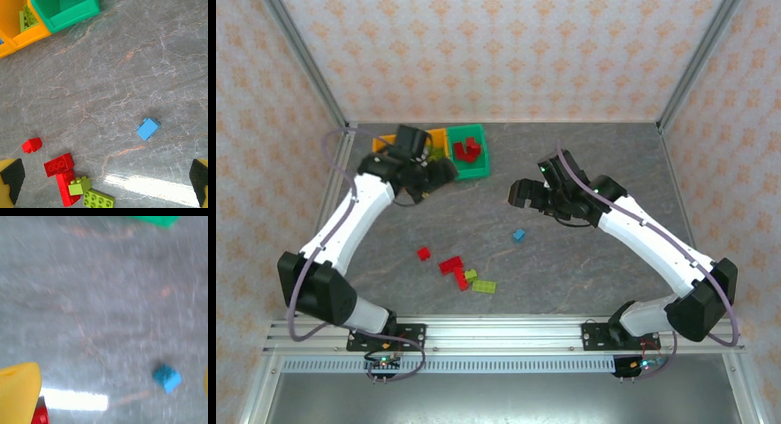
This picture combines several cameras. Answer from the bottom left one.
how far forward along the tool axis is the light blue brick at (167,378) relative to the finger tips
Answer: About 0.172 m.
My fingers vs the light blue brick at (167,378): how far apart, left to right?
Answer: That's 0.070 m right.
